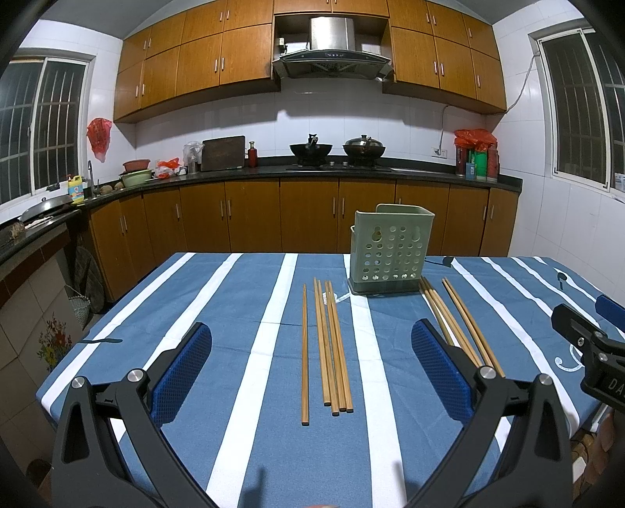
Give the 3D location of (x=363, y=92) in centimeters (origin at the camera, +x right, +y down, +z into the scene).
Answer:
(44.0, -137.0, 168.5)

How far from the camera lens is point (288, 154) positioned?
191.5cm

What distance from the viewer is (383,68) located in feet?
4.466

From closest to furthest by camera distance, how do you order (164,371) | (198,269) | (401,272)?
(164,371)
(401,272)
(198,269)

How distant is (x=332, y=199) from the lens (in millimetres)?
1499

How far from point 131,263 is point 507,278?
202.5 centimetres

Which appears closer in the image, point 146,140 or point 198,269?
point 198,269

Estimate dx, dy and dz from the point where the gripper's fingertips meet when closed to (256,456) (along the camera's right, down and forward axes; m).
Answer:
(-0.047, 0.137, 0.017)

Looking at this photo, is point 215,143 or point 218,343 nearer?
point 218,343

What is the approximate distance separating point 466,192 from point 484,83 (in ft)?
3.502

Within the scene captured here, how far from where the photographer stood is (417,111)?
1.710 meters

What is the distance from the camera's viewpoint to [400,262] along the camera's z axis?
38.0cm

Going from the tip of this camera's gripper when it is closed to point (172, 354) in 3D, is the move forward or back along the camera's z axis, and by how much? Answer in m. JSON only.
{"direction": "back", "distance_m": 0.048}

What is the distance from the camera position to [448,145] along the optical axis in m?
1.796

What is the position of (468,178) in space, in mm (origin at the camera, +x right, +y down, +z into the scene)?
(1204, -575, 1503)

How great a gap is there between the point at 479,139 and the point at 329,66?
4.563 feet

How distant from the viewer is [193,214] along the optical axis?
5.113 ft

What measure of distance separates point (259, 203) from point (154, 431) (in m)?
1.551

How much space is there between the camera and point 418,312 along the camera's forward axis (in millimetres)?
343

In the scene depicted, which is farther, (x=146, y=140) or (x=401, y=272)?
(x=146, y=140)

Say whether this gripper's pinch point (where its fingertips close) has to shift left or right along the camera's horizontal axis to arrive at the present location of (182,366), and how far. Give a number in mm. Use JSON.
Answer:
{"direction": "left", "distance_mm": 54}

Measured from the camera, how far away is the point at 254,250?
1649 millimetres

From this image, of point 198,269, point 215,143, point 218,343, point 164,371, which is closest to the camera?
point 164,371

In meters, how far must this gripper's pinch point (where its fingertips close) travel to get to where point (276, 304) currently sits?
0.250

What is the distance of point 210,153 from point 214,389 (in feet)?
6.845

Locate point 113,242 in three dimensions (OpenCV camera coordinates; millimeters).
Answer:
(-1320, -73, 1204)

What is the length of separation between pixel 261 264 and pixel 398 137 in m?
1.876
